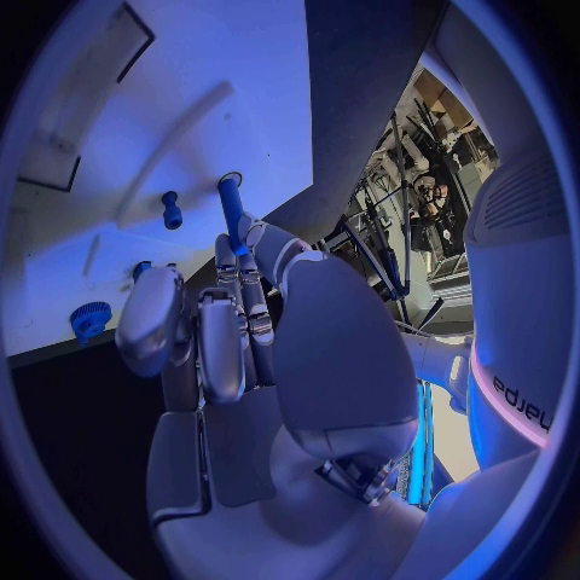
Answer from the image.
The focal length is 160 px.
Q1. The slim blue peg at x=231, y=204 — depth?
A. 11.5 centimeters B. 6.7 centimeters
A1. A

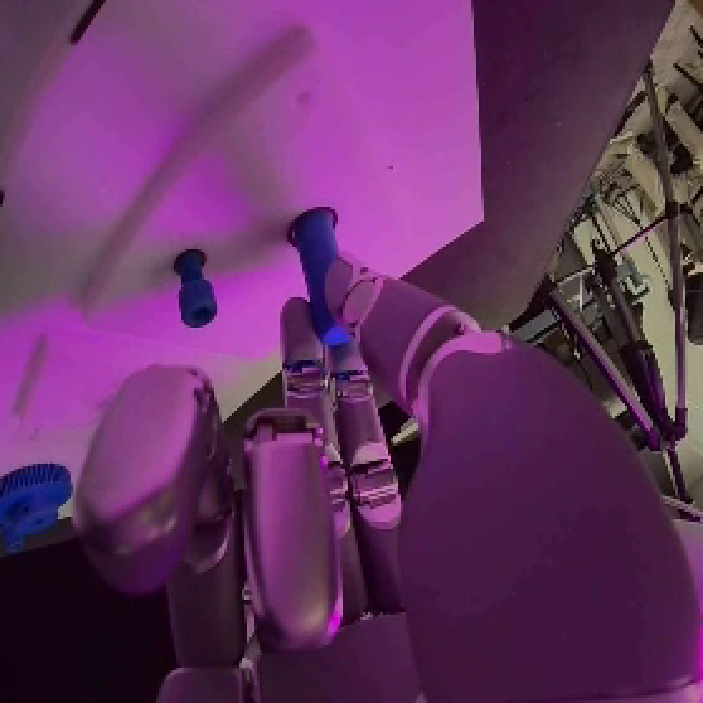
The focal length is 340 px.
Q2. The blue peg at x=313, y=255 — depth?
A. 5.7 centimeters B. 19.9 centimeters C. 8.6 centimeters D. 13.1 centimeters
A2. D

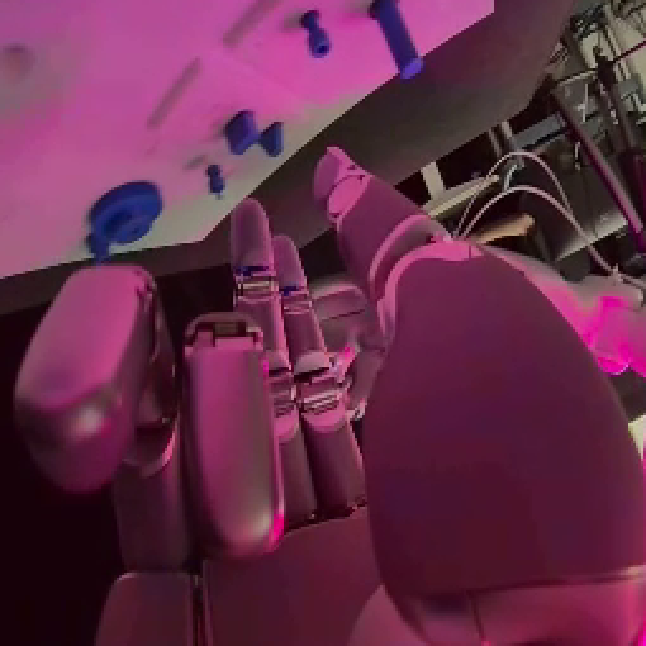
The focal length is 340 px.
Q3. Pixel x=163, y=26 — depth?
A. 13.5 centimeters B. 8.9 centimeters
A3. A

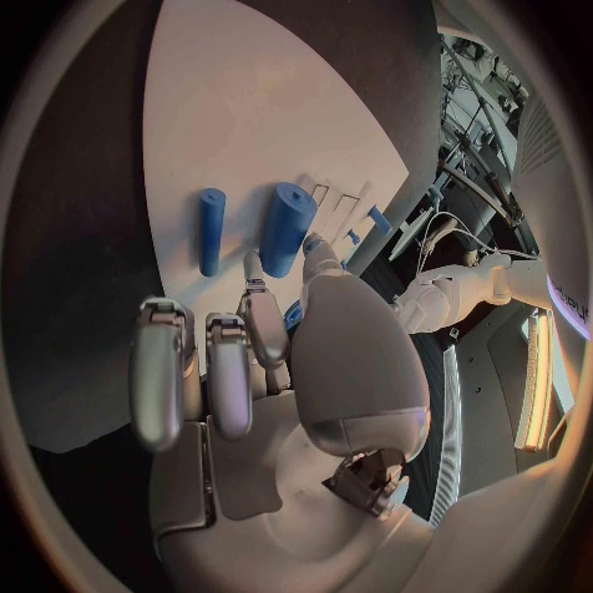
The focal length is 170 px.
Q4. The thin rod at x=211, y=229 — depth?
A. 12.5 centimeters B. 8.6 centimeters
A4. B

